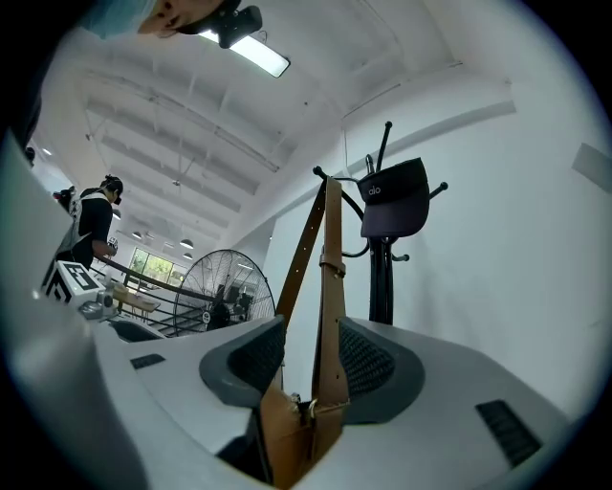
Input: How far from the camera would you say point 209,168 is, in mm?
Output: Around 2553 mm
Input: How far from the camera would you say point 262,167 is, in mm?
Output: Around 2619 mm
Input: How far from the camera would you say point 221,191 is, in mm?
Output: Around 3348 mm
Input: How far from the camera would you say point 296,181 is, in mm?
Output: Around 1616 mm
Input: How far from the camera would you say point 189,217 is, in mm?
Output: Around 3840 mm
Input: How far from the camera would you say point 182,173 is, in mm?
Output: Around 2620 mm
